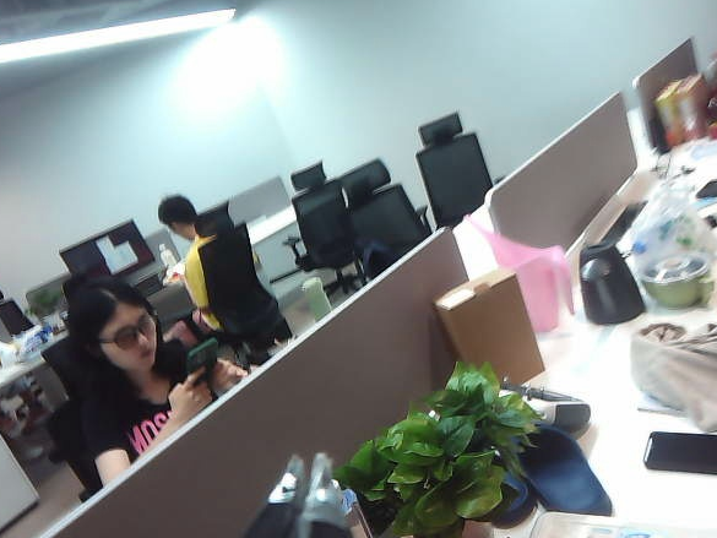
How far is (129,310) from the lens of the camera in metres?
1.421

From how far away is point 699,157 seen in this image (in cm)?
221.5

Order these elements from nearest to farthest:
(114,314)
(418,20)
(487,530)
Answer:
(487,530)
(114,314)
(418,20)

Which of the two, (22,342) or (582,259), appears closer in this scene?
(582,259)

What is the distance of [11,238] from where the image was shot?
4.353 m

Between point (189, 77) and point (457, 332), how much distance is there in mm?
4890

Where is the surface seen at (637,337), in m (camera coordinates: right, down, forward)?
(0.531, 0.130, 1.057)

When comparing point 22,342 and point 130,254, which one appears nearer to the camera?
point 22,342

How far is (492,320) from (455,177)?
2.779 metres

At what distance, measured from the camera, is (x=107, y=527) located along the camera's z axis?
2.304 feet

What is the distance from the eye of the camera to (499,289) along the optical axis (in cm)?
116.0

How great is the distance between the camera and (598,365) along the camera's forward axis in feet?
3.837

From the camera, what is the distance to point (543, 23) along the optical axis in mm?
3688

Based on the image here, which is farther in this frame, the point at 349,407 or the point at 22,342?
the point at 22,342

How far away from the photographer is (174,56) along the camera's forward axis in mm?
5181

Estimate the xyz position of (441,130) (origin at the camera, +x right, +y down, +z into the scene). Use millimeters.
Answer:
(603, -1003, 4014)

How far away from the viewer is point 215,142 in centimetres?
536.7

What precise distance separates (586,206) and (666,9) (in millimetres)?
2125

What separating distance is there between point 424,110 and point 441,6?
77.0 centimetres

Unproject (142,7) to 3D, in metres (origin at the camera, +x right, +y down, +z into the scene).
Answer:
(-1.791, -2.171, 4.652)

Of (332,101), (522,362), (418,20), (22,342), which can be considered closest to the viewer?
(522,362)

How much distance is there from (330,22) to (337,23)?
0.078 m

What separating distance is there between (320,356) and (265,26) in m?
4.826
